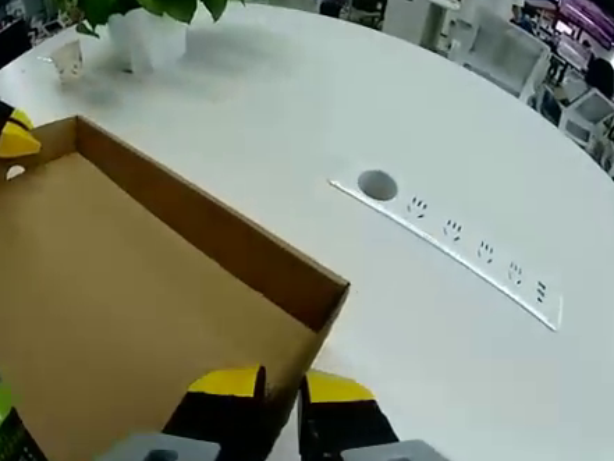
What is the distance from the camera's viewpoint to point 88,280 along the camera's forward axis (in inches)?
5.60

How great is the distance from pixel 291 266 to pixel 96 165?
0.666ft

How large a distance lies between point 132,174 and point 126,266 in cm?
7.1

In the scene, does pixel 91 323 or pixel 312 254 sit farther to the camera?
pixel 312 254

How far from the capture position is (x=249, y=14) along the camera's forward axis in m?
0.66

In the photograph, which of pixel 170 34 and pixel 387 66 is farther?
pixel 387 66

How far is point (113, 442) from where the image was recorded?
87 millimetres

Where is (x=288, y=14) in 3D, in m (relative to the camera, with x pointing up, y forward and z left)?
(0.621, 0.678, 0.037)

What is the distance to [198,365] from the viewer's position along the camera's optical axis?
0.13 m

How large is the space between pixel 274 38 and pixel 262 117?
1.087ft

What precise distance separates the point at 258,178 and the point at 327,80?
9.69 inches

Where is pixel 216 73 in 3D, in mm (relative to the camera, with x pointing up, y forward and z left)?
(251, 402, 139)

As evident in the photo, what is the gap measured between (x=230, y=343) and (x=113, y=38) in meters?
0.54

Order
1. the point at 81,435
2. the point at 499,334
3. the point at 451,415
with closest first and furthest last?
the point at 81,435 → the point at 451,415 → the point at 499,334

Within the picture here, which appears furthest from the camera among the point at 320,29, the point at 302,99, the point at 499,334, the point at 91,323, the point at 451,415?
the point at 320,29

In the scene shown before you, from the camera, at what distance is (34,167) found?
18.7 cm

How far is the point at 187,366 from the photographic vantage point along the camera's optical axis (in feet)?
0.42

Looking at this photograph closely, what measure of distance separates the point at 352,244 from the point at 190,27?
707 mm

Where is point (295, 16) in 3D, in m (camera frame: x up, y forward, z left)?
(0.608, 0.671, 0.017)

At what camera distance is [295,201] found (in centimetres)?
26.2

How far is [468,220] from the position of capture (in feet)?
0.91

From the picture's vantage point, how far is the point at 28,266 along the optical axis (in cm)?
13.0

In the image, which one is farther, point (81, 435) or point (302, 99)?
point (302, 99)
